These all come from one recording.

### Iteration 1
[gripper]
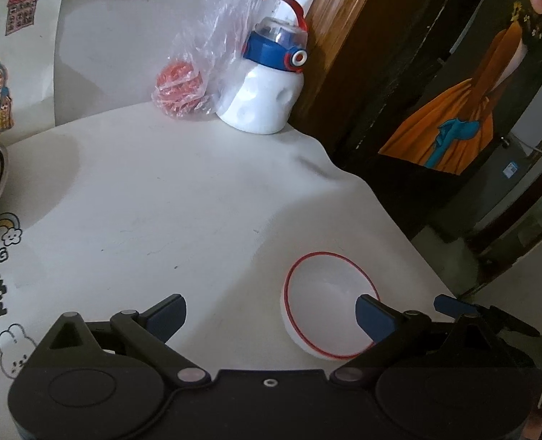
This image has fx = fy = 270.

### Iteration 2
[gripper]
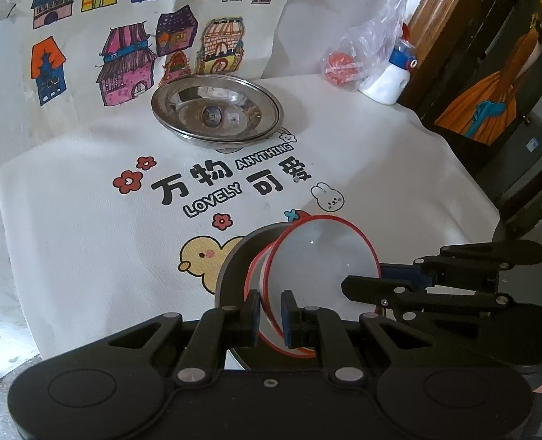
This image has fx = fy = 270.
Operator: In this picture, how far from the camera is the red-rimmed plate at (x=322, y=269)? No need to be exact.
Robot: 173 millimetres.
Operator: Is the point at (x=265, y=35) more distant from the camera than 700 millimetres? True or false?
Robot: False.
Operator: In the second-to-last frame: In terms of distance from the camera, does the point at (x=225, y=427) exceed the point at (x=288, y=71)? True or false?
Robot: False.
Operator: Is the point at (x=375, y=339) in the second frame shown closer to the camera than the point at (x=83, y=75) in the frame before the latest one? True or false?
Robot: True.
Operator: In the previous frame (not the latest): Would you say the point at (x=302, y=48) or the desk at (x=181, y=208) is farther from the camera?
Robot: The point at (x=302, y=48).
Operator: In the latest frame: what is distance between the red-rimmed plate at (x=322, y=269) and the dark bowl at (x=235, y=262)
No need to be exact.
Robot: 57 millimetres.
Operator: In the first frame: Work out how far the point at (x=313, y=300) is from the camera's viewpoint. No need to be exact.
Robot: 224 millimetres.
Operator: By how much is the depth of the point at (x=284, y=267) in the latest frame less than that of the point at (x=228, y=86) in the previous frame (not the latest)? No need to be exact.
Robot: 144 millimetres.
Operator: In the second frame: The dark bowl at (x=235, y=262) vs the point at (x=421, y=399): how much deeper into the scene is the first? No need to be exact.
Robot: 129 millimetres.
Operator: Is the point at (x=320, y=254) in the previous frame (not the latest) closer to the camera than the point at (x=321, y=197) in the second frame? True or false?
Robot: True.
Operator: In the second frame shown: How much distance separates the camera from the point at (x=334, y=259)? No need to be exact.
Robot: 175 millimetres.
